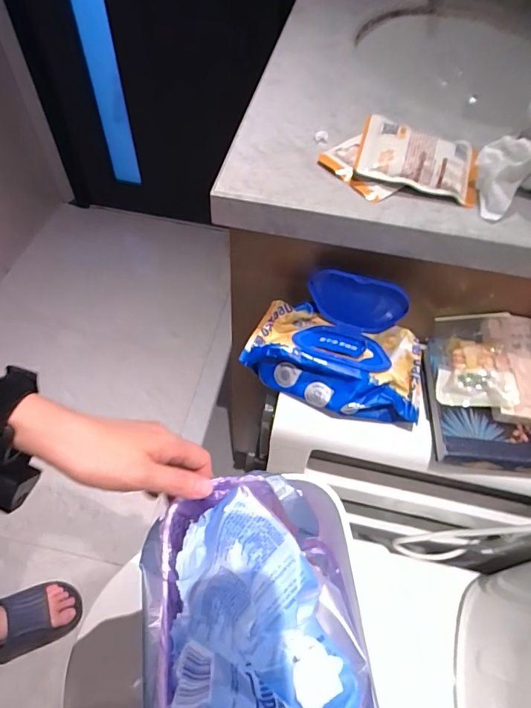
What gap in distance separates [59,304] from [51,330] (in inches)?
4.88

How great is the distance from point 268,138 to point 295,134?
0.112 ft

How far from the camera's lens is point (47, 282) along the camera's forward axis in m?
1.52

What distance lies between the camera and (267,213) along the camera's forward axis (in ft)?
1.36

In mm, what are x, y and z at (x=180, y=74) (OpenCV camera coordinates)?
(-213, -698, 1041)

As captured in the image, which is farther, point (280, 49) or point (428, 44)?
point (428, 44)

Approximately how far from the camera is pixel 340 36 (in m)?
0.67

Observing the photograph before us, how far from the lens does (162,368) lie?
1.36 meters

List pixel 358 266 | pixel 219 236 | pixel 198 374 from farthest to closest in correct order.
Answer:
1. pixel 219 236
2. pixel 198 374
3. pixel 358 266

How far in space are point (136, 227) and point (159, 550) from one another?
63.11 inches

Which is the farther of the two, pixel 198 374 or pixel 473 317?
pixel 198 374

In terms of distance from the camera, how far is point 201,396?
128.4 cm

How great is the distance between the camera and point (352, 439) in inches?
18.39

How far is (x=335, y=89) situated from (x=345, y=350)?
36.0 cm

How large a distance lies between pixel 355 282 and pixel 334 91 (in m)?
0.28

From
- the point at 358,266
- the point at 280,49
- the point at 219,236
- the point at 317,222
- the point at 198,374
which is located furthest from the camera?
the point at 219,236

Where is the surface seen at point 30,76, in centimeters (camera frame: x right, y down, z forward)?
(-75.8, -89.4, 134.0)

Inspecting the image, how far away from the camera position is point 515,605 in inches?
21.08

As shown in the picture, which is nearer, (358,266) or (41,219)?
(358,266)

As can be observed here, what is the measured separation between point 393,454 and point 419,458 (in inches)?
1.11

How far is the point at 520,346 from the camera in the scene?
1.539 feet

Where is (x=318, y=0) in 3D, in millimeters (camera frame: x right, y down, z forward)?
(100, -662, 779)

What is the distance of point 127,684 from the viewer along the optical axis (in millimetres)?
493
